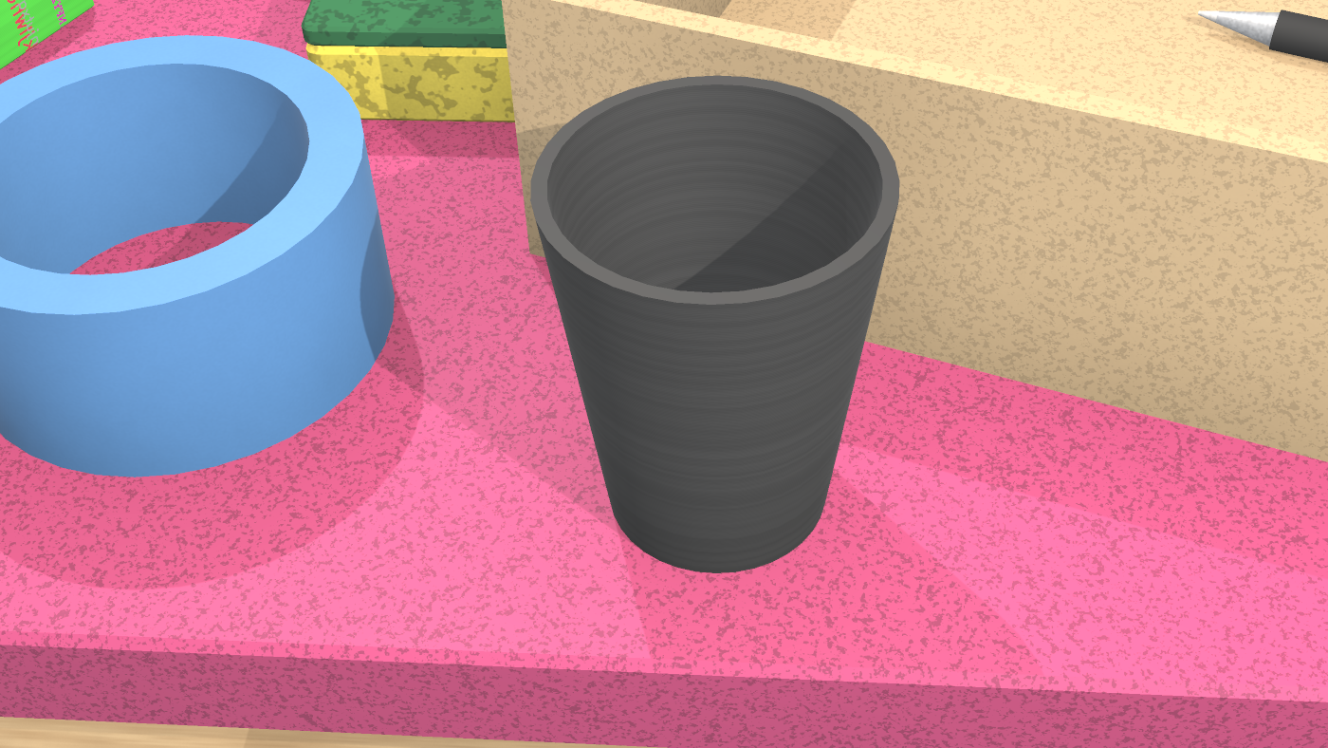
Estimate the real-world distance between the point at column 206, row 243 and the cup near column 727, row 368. Approximately 186 millimeters.
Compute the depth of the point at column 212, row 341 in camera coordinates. The depth is 344 millimeters.
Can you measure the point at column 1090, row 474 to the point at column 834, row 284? 105 millimeters or so.
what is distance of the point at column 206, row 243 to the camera Roughly 422 millimeters.
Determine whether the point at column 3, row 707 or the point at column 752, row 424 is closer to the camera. The point at column 752, row 424 is nearer the lens.
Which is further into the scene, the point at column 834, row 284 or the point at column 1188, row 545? The point at column 1188, row 545, I'd say.
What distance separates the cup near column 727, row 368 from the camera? 290 millimeters from the camera.
